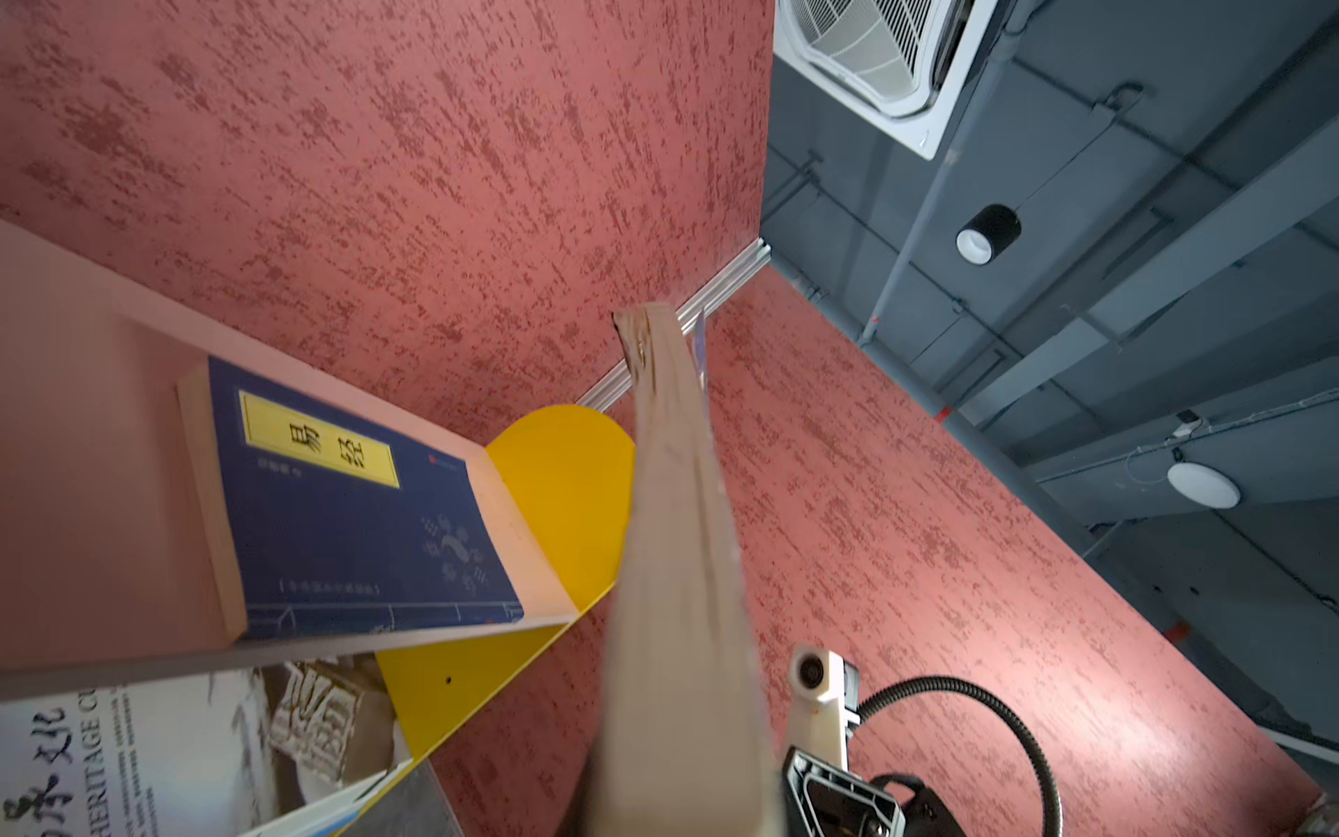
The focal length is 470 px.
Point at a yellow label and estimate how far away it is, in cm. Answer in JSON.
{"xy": [286, 431], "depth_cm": 23.5}
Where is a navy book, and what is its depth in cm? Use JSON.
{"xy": [365, 550], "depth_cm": 23.5}
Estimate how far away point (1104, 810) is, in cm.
60.9
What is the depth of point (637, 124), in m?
0.48
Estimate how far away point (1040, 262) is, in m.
2.80
